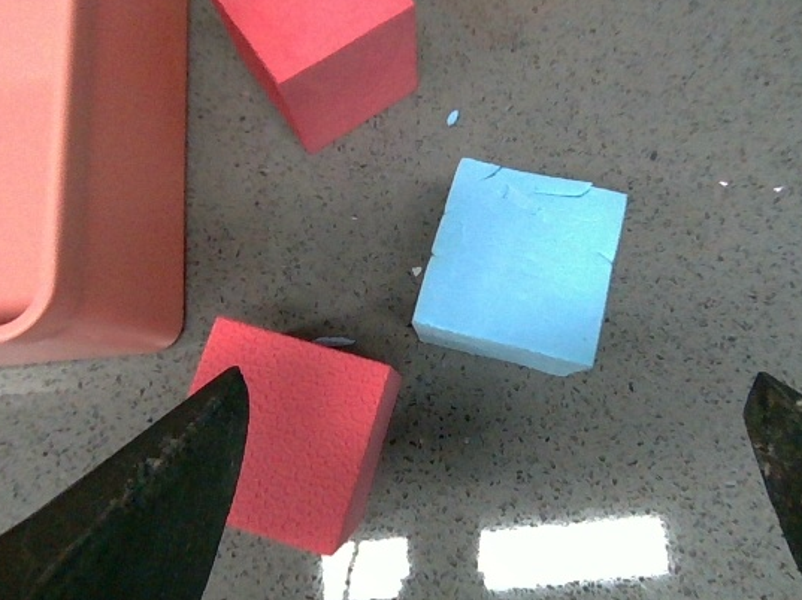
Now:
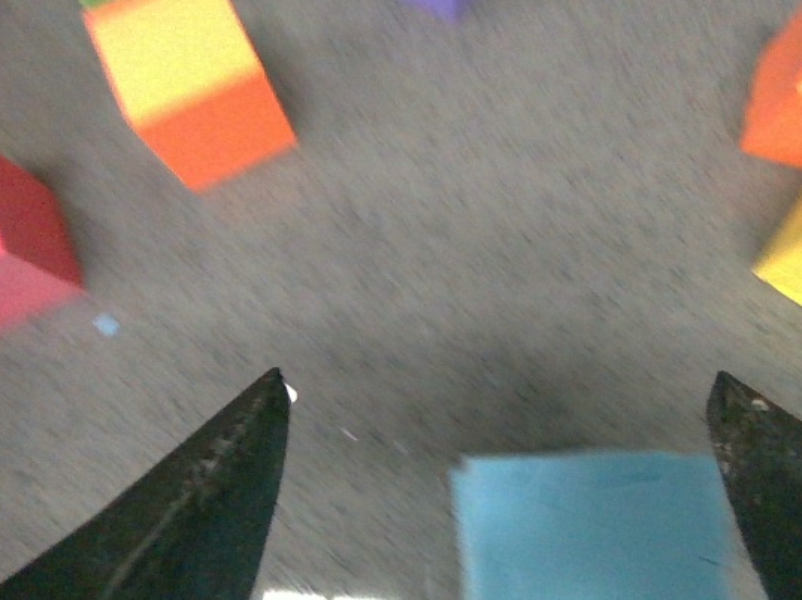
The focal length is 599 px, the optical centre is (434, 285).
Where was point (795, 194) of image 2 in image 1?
out of view
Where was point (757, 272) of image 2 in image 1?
out of view
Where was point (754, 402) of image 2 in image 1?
on the gripper
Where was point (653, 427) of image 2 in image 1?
out of view
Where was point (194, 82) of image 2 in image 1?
out of view
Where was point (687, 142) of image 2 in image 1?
out of view
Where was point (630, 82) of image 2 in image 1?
out of view
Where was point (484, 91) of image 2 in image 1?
out of view
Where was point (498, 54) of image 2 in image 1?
out of view
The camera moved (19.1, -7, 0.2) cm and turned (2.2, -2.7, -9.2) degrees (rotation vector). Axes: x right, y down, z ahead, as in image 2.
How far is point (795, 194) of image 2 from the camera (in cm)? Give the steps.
In image 1: out of view, so can't triangulate
Depth by eye ≈ 28.7 cm
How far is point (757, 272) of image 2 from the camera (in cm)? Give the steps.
In image 1: out of view, so can't triangulate
Depth by eye ≈ 27.4 cm
